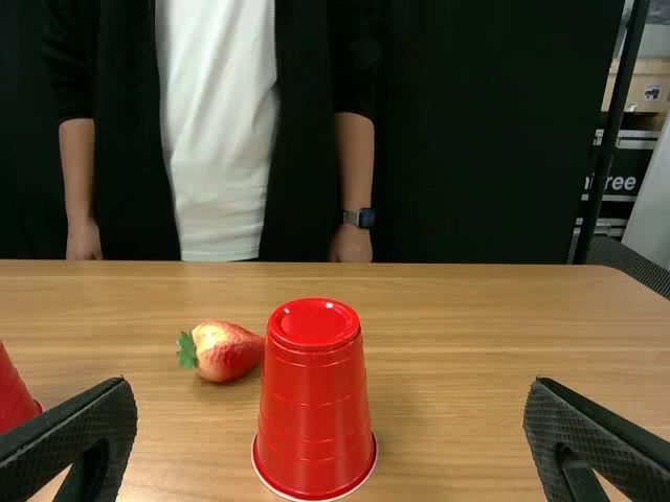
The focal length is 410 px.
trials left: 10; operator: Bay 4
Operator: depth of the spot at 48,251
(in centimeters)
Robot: about 81.4 cm
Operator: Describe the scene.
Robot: An upside-down red cup stands on a light brown table with a strawberry just behind it, and part of another red object shows at the left edge. A person in a white top and black outer layer stands across the table in front of a dark backdrop. Two dark gripper fingers reach in from the sides.
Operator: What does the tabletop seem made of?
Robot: Wood or a wood-look surface
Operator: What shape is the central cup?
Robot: It is a tapered cylinder, narrower at the top as it stands.
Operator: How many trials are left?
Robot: 10 trials
